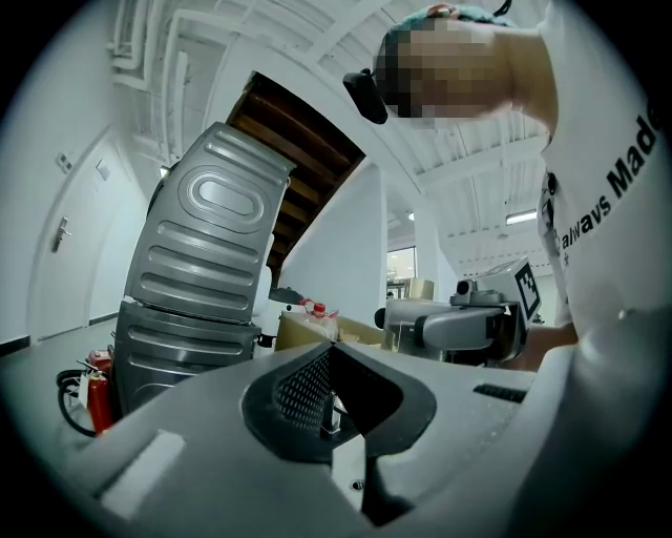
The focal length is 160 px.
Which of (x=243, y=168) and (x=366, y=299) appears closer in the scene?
(x=243, y=168)

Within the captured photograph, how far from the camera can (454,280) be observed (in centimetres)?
427.1

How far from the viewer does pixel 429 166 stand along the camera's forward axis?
4.705ft

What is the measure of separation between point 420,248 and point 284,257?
1693 mm

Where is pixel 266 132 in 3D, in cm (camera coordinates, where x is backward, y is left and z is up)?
(-101.3, 57.3, 112.5)

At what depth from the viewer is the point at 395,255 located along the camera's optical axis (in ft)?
16.892

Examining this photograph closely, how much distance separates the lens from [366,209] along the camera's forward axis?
1343mm

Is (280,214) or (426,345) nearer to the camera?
(426,345)

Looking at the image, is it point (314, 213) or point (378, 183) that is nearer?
point (378, 183)

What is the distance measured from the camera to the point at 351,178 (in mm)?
1596

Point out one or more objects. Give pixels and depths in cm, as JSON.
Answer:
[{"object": "grey ribbed metal panel", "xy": [205, 274], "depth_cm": 43.9}]

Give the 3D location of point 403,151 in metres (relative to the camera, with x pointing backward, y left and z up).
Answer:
(-1.328, -0.698, 1.191)

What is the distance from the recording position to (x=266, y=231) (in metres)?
0.611

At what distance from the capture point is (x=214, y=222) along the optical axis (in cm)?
46.9

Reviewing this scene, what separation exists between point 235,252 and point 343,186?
59.38 inches

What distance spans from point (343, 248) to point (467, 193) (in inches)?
74.09

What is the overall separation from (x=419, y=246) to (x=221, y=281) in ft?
6.058

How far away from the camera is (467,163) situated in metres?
1.169
